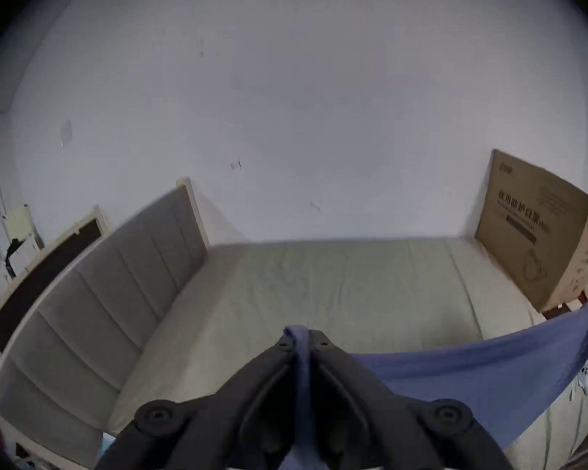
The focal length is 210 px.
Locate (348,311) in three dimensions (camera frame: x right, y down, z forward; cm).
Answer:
(16.7, 23.5, 59.3)

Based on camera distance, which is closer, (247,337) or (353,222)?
(247,337)

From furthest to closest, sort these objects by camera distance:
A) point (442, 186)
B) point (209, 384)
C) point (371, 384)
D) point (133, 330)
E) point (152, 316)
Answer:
1. point (442, 186)
2. point (152, 316)
3. point (133, 330)
4. point (209, 384)
5. point (371, 384)

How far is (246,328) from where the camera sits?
57.6 cm

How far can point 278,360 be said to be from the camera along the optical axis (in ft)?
0.256

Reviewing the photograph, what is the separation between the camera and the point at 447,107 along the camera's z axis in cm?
60.9

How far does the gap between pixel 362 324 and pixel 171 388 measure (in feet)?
1.918

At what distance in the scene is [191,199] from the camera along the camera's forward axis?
3.043ft

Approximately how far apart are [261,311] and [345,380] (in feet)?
2.018

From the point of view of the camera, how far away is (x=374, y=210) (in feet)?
2.939

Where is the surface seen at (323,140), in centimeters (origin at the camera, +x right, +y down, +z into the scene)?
(11.6, -38.7, 77.6)

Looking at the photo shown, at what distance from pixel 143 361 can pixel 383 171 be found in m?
1.155

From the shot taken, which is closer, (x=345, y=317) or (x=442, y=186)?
(x=345, y=317)

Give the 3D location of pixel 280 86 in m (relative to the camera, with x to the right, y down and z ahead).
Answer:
(-0.059, -0.588, 0.681)

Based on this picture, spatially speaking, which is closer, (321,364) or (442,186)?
(321,364)

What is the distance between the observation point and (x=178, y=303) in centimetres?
69.3

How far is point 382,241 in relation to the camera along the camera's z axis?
0.913 m

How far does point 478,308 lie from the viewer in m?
0.482

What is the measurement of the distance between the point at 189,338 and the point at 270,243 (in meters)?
0.581

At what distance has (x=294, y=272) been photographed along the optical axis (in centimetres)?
79.6

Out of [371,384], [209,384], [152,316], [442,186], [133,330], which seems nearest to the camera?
[371,384]

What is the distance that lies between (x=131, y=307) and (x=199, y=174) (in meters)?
0.654

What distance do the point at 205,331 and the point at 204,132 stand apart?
0.801 meters
